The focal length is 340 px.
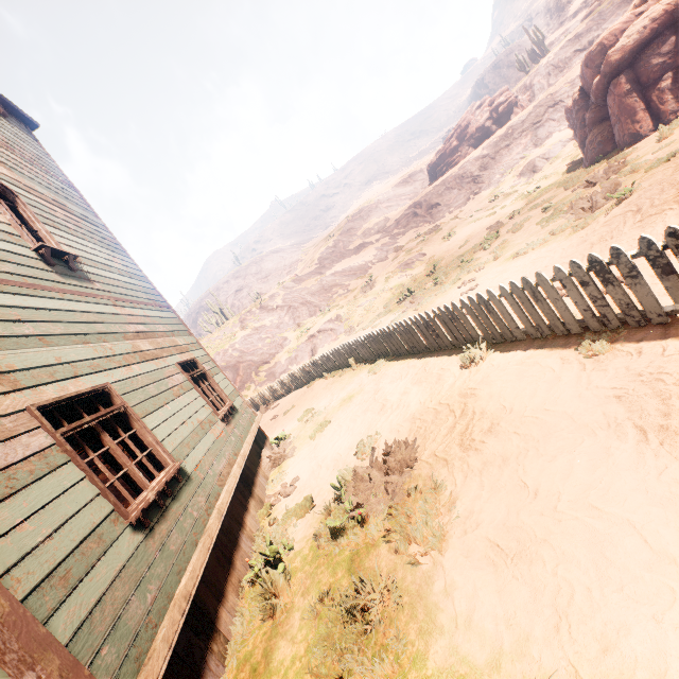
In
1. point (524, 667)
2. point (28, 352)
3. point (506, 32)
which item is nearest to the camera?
point (524, 667)

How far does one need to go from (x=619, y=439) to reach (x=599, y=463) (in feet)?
0.95

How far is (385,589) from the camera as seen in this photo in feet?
9.46

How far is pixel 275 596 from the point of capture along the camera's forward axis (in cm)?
376

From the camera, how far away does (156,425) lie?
5.03 meters

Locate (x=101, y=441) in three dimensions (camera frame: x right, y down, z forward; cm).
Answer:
(-279, 120, 397)

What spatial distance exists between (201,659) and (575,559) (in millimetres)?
3473

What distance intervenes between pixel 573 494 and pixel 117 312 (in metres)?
7.32

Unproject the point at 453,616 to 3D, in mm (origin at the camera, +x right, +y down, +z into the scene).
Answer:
(822, 2000, 2447)

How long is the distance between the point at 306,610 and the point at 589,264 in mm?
4869

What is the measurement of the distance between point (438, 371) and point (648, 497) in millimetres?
4558

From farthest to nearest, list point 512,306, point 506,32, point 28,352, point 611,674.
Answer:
point 506,32 → point 512,306 → point 28,352 → point 611,674

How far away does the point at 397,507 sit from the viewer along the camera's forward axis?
379cm

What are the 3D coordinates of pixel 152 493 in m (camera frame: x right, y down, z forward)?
(-2.13, 1.75, 3.85)

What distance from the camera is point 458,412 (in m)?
4.95

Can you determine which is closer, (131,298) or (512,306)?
(512,306)

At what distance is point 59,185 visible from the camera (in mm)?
8352

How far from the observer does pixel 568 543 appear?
2.38 meters

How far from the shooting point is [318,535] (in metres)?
4.39

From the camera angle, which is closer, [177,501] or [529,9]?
[177,501]

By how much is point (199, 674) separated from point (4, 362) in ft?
11.6

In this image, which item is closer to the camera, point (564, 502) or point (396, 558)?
point (564, 502)

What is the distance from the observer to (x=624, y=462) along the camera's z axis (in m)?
2.63
